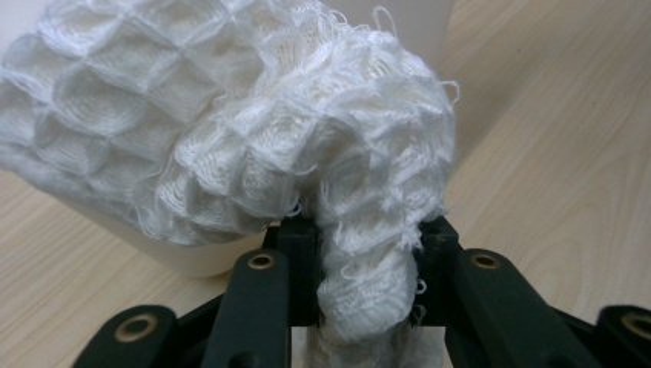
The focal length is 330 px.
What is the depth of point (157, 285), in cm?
19.7
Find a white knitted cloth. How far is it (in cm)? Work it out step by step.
Position in the image: (254, 131)
Endpoints: (33, 184), (446, 184)
Apparent size = 446 - 33 = 413 px
Actual size ~ 9.9 cm
Distance from the camera = focal length * actual size / apparent size = 330 * 9.9 / 413 = 7.9 cm
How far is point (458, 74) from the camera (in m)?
0.273
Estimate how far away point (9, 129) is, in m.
0.072
